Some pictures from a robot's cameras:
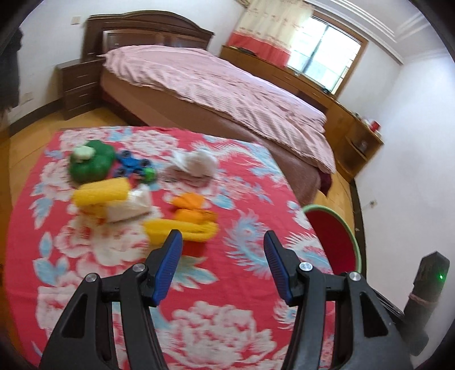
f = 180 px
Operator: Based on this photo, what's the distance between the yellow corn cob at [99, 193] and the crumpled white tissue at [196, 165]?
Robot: 163 millimetres
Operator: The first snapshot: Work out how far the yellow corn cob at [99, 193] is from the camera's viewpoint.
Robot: 165 millimetres
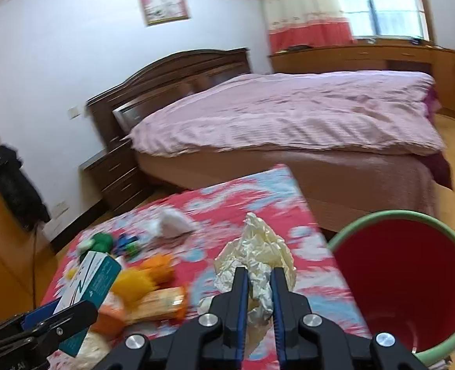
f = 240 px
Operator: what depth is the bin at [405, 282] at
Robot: 324 millimetres
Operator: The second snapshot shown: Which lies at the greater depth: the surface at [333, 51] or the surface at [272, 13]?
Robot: The surface at [272, 13]
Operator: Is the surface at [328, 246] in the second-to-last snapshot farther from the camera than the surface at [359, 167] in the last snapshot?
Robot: No
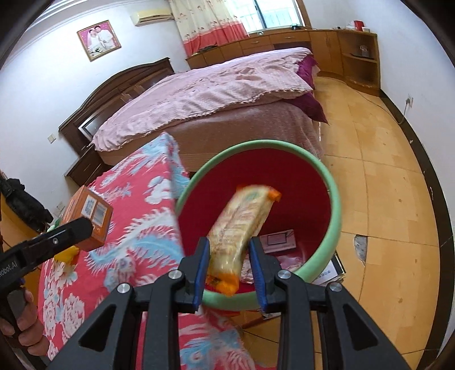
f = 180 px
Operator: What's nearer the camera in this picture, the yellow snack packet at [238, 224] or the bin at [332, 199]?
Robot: The yellow snack packet
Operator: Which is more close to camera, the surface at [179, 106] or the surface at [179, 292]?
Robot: The surface at [179, 292]
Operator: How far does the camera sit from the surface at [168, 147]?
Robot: 371 millimetres
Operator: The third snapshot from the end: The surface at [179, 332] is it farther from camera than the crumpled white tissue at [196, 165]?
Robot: No
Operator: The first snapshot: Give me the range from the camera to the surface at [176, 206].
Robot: 256 millimetres
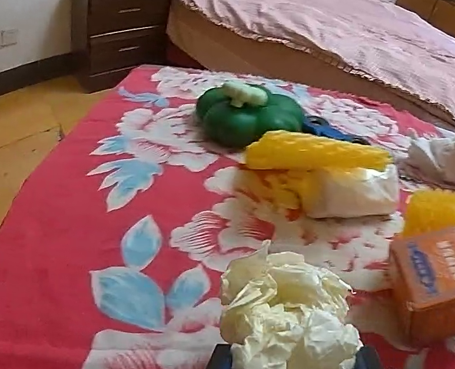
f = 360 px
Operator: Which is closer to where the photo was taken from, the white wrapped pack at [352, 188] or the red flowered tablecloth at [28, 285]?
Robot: The red flowered tablecloth
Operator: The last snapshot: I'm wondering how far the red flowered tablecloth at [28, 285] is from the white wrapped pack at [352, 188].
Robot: 205 millimetres
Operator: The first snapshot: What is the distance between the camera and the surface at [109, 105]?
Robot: 1208 millimetres
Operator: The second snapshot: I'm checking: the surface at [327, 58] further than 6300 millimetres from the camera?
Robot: No
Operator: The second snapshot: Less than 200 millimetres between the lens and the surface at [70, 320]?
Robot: Yes
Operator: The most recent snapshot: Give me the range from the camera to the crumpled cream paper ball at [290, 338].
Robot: 104 millimetres
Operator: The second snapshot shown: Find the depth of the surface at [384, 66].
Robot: 2139 millimetres
